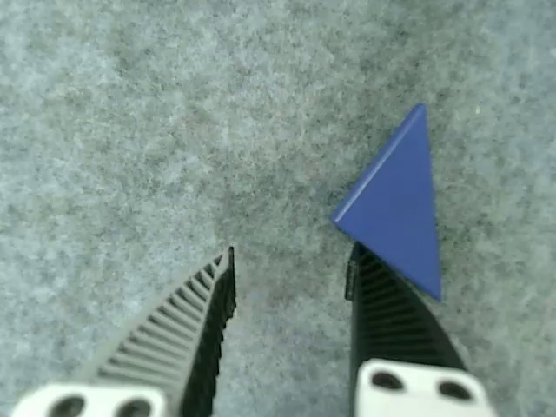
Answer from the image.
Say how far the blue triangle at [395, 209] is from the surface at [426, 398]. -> about 7.2 centimetres
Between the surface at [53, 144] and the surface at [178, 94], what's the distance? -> about 4.2 centimetres
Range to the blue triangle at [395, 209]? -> about 13.1 centimetres
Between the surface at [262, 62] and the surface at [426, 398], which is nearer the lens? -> the surface at [426, 398]
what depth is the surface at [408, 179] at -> about 13.0 centimetres
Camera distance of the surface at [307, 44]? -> about 13.1 centimetres
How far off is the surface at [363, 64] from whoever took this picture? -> about 13.3 centimetres
